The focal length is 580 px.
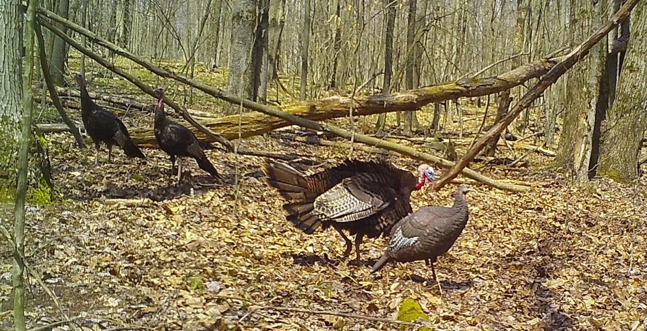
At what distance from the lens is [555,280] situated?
21.9 ft

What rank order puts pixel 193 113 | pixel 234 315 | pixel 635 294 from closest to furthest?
pixel 234 315, pixel 635 294, pixel 193 113

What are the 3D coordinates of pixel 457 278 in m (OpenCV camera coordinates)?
(1.59, 1.34, 6.82)

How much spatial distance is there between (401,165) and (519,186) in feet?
8.43

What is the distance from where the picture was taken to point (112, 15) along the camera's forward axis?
20.6 m

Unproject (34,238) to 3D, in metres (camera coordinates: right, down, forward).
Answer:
(-2.85, 0.72, 5.66)

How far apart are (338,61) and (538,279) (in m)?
17.4

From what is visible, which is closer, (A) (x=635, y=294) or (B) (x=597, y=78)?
(A) (x=635, y=294)

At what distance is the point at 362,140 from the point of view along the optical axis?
31.7 feet

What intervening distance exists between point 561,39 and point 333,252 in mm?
21540

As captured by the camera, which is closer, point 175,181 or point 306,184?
point 306,184

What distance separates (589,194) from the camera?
10312 mm

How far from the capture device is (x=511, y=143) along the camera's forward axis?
17594mm

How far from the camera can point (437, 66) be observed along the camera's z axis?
29.0 m

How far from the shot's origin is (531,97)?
8.04 m

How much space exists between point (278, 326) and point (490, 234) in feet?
15.9

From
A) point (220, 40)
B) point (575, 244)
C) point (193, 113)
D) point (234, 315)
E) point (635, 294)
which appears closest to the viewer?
point (234, 315)

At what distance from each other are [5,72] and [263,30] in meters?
8.21

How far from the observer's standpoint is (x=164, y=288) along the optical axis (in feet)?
16.8

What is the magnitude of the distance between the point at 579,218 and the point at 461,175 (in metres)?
2.69

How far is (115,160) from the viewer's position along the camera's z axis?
31.1 feet

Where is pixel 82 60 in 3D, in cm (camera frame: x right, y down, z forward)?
(-481, -211, 1151)

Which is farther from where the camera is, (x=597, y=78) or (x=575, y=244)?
(x=597, y=78)
